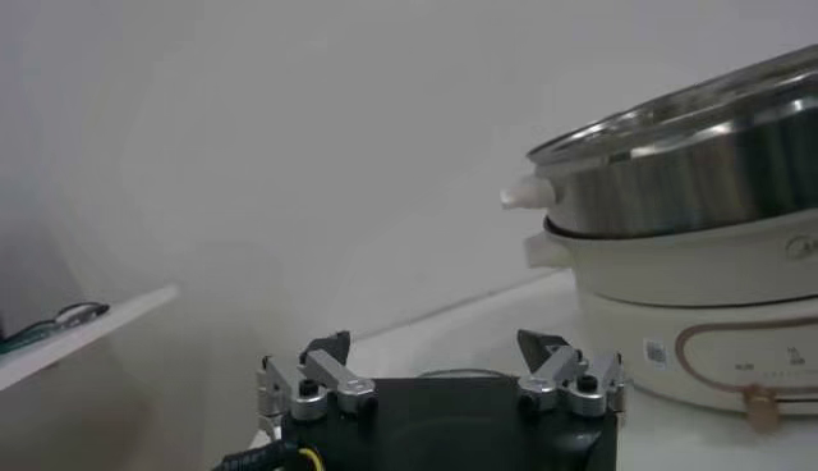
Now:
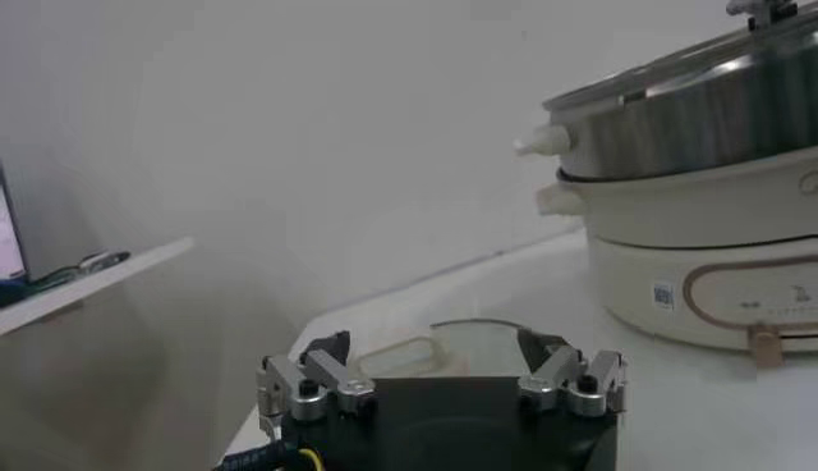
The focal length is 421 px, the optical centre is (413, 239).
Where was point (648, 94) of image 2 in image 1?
[633, 155]
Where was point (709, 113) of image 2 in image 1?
[694, 176]
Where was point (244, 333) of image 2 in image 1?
[231, 379]
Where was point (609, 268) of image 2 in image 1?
[600, 321]
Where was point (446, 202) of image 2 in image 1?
[435, 242]
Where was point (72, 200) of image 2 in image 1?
[52, 247]
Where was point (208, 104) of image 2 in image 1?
[194, 149]
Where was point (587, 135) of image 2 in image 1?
[573, 190]
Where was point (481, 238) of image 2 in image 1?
[471, 277]
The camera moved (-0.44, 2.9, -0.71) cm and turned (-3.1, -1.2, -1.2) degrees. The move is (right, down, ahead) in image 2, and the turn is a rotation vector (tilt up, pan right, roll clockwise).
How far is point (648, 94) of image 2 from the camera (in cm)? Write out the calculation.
In image 1: (633, 155)
Lens distortion: small
With the camera's turn undone = (633, 155) rotated by (3.1, 1.2, 1.2) degrees = (649, 135)
Shift in y = 135 - 94 = 41 px
Pixels from centre = 135 - 239 = -104 px
Depth = (focal length * move down - pixels from centre * move ahead) / shift = (421 * 2.9 - (-104) * (-0.71)) / 41 = (1220.9 - 73.84) / 41 = 1147.06 / 41 = 28.0 cm
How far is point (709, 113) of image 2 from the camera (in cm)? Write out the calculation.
In image 1: (694, 176)
Lens distortion: small
With the camera's turn undone = (694, 176) rotated by (3.1, 1.2, 1.2) degrees = (711, 158)
Shift in y = 158 - 113 = 45 px
Pixels from centre = 158 - 239 = -81 px
Depth = (focal length * move down - pixels from centre * move ahead) / shift = (421 * 2.9 - (-81) * (-0.71)) / 45 = (1220.9 - 57.51) / 45 = 1163.39 / 45 = 25.9 cm
